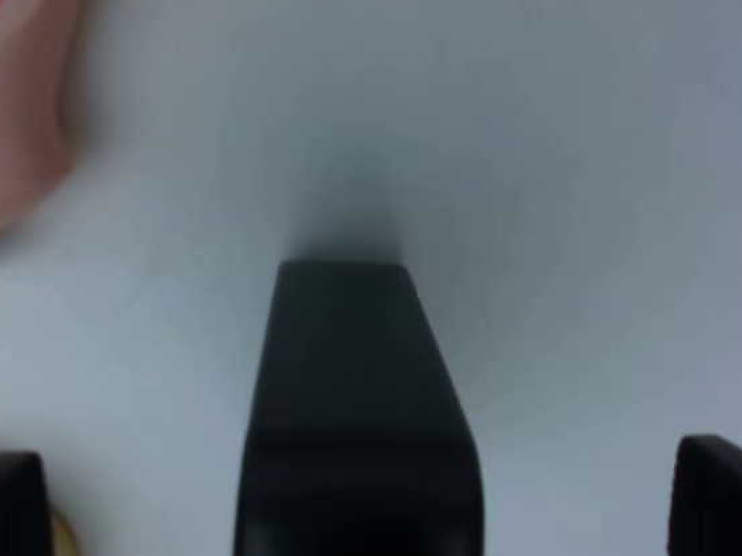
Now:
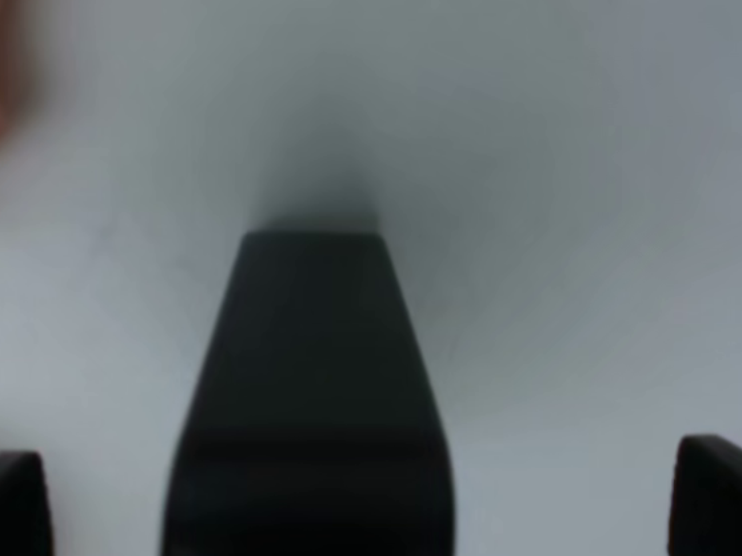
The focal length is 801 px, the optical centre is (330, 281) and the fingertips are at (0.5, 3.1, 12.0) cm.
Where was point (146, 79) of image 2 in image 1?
[195, 124]
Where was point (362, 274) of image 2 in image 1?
[389, 298]
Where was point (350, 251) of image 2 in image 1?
[376, 279]
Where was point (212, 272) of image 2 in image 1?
[251, 299]
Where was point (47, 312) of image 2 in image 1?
[100, 335]
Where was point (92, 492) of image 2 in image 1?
[134, 504]
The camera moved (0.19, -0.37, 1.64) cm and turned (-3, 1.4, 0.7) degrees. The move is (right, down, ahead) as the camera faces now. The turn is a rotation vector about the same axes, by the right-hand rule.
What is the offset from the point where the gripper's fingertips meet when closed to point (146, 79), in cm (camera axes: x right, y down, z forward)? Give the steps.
In image 1: (195, 124)
Lens distortion: small
Without the rotation = (195, 124) rotated by (3, -1.4, -0.7) degrees = (171, 81)
Shift in x = 171 - 146 = 25 px
Pixels from centre = 171 - 330 = -159 px
Depth = (focal length · move right - pixels from centre · move ahead) / shift = (801 · 0.19 - (-159) · 1.64) / 25 = (152.19 - (-260.76)) / 25 = 412.95 / 25 = 16.5 cm
Right of the camera = (x - centre x) · depth / focal length = (146 - 330) · 16.5 / 801 = -3.8 cm
Down from the camera = (y - centre y) · depth / focal length = (79 - 281) · 16.5 / 801 = -4.2 cm
From the fingertips = (right, down, depth) - fingertips = (-3.8, -4.2, 16.5) - (0.5, 3.1, 12.0) = (-4.3, -7.3, 4.5) cm
Between the fingers? no
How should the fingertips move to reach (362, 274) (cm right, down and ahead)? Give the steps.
In image 1: (389, 298)
Lens distortion: small, but there's too little parallax to triangulate reliably
Estimated depth ≈ 15.5 cm
Right of the camera = (x - centre x) · depth / focal length = (362 - 330) · 15.5 / 801 = 0.6 cm
Down from the camera = (y - centre y) · depth / focal length = (274 - 281) · 15.5 / 801 = -0.1 cm
From the fingertips = (right, down, depth) - fingertips = (0.6, -0.1, 15.5) - (0.5, 3.1, 12.0) = (0.1, -3.2, 3.5) cm
Between the fingers? no
